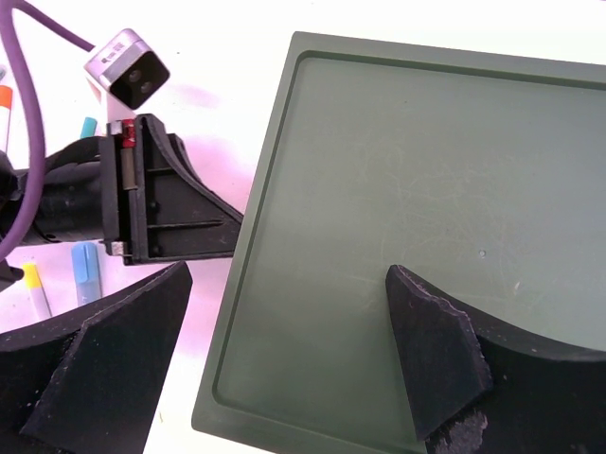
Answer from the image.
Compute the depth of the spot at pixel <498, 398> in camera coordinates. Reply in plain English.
6.8 cm.
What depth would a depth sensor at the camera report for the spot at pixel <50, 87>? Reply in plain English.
46.3 cm, roughly.
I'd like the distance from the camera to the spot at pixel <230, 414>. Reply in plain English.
Around 14.5 cm.
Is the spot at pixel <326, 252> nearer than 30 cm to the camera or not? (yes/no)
yes
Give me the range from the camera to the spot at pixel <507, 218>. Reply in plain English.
The camera is 14.8 cm from the spot at pixel <507, 218>.
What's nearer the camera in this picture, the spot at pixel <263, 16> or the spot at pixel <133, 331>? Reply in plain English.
The nearer one is the spot at pixel <133, 331>.
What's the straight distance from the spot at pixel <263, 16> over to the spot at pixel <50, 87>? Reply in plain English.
That's roughly 28.3 cm.
